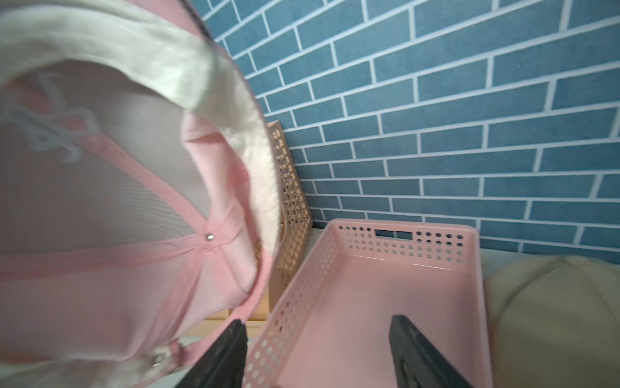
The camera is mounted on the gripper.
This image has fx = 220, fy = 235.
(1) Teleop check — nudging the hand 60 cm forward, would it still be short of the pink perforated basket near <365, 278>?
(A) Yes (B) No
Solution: (B)
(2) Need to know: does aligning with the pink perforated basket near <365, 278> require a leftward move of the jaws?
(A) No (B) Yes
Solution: (A)
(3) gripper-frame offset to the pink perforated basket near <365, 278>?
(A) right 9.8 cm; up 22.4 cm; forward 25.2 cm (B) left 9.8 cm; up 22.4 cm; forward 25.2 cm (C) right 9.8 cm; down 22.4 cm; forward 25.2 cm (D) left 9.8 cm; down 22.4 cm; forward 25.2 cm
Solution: (C)
